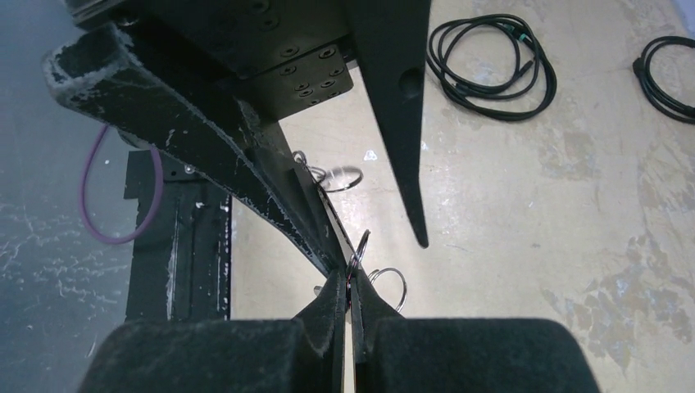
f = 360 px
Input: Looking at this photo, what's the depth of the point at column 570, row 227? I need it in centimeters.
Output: Roughly 44.5 cm
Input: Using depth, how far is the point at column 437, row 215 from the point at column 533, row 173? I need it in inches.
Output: Roughly 5.7 in
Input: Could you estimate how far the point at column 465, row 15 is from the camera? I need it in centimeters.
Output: Roughly 55.4 cm
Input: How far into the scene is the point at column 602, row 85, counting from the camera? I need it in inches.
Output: Roughly 20.4 in
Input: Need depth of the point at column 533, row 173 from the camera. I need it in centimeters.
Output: Roughly 46.8 cm
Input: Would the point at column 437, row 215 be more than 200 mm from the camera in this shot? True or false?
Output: True
